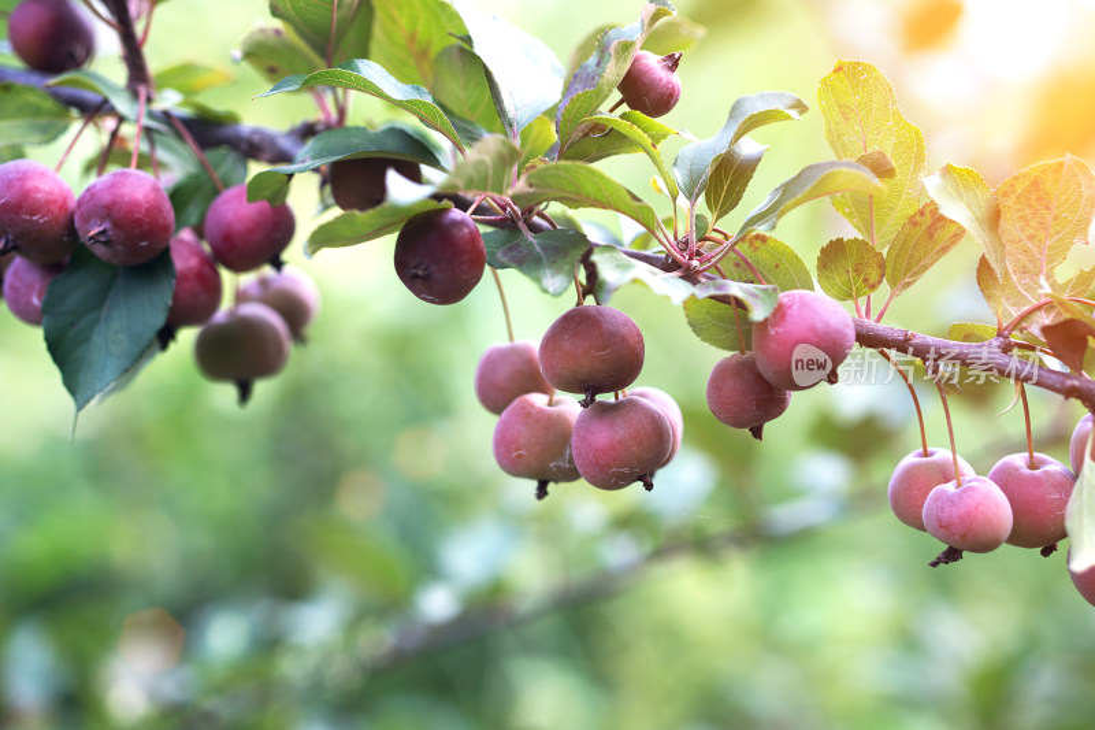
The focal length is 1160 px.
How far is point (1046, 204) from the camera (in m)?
0.274
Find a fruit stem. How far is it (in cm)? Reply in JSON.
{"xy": [504, 303], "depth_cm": 33.4}
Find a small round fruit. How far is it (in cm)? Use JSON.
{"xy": [591, 351], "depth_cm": 26.1}
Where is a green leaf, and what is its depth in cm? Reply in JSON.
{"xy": [375, 88], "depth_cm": 26.2}
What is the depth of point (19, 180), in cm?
30.4
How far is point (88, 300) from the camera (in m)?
0.320
